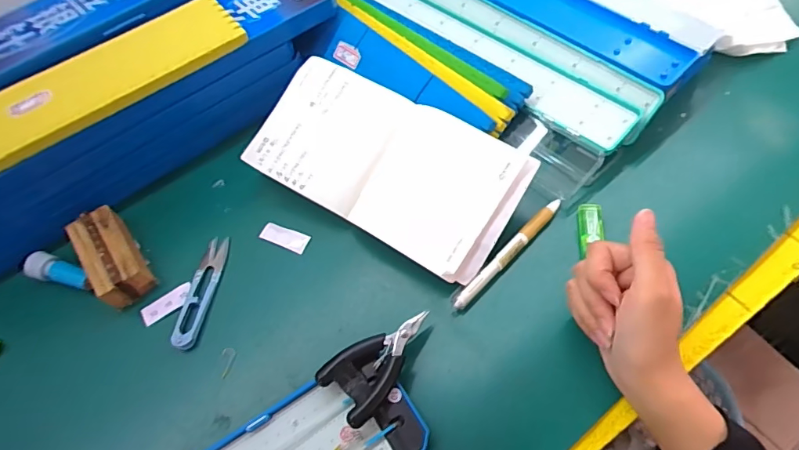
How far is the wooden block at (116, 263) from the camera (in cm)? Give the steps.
Edges: (83, 213), (131, 304)
Real size ≈ 9.0 cm
Size in pixels = √((131 − 83)² + (304 − 213)²) = 103 px
Focal length ≈ 480 px
Depth = focal length × real size / size in pixels = 480 × 9.0 / 103 = 41.9 cm
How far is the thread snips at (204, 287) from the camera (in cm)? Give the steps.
Edges: (221, 239), (179, 350)
Real size ≈ 10.1 cm
Size in pixels = √((221 − 179)² + (350 − 239)²) = 119 px
Depth = focal length × real size / size in pixels = 480 × 10.1 / 119 = 40.7 cm
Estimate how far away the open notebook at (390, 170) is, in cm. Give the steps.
Edges: (281, 95), (504, 226)
Real size ≈ 23.0 cm
Size in pixels = √((504 − 281)² + (226 − 95)²) = 259 px
Depth = focal length × real size / size in pixels = 480 × 23.0 / 259 = 42.6 cm
